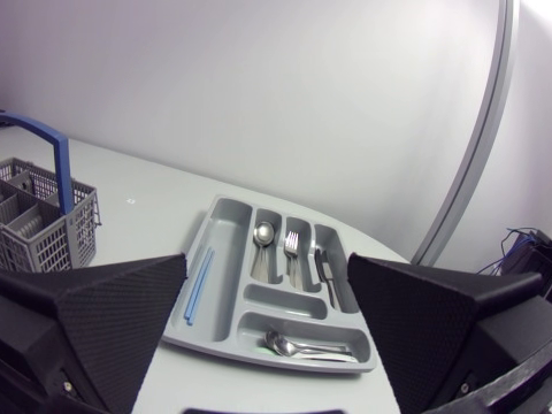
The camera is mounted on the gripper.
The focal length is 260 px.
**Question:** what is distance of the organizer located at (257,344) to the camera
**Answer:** about 313 mm

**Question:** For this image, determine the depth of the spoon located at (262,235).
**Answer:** about 540 mm

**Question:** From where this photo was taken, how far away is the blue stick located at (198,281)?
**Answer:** about 384 mm

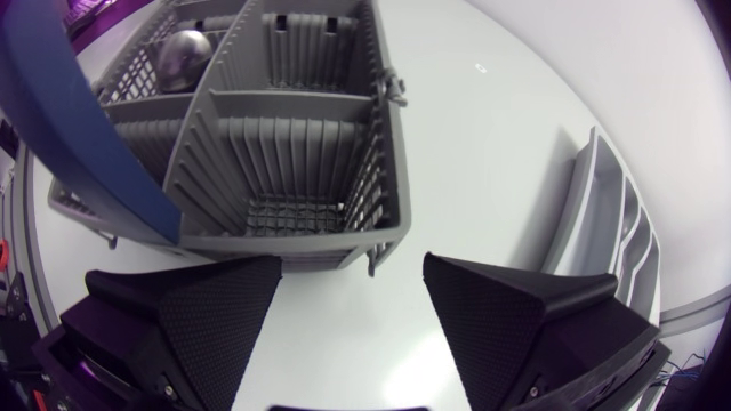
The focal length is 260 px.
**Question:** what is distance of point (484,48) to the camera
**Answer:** about 354 mm

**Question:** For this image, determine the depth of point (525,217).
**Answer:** about 225 mm

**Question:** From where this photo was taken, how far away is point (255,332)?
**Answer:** about 82 mm

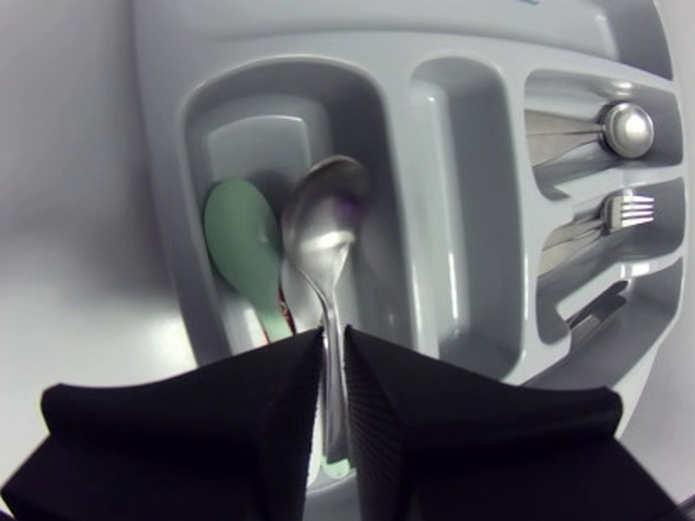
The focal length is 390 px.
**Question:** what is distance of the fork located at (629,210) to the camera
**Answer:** about 239 mm

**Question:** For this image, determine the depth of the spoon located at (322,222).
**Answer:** about 114 mm

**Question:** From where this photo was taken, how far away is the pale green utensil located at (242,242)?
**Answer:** about 114 mm

